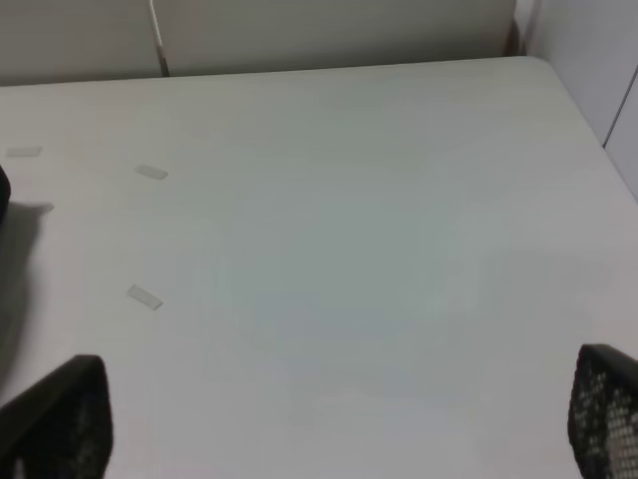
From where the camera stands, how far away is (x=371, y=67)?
2.266 ft

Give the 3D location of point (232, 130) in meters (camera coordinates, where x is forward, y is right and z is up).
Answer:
(0.608, -0.088, 0.110)

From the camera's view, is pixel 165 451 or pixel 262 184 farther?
pixel 262 184

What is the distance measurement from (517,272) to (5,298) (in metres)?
0.391

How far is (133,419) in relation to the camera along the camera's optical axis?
393mm

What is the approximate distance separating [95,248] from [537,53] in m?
0.543

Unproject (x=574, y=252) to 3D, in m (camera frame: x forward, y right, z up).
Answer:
(0.488, 0.202, -0.010)

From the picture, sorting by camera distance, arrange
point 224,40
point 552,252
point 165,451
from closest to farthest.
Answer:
point 165,451
point 552,252
point 224,40

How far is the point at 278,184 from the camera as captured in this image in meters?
0.550

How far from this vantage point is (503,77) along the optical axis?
66.9 centimetres

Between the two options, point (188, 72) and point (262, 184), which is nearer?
point (262, 184)

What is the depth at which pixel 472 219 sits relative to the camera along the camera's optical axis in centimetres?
51.7

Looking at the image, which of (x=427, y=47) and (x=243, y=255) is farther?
(x=427, y=47)

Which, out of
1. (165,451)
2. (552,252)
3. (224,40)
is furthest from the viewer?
(224,40)

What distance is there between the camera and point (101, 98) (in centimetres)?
65.6

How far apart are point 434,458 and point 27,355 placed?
284mm

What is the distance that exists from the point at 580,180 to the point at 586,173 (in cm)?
1.2

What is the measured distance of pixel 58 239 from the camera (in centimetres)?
50.4

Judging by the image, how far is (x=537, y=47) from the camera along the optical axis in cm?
72.2

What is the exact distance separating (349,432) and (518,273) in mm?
188

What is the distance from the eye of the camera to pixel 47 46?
2.250ft

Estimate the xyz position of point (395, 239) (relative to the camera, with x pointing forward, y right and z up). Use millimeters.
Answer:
(502, 61, 1)

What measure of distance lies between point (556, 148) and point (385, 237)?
0.675ft
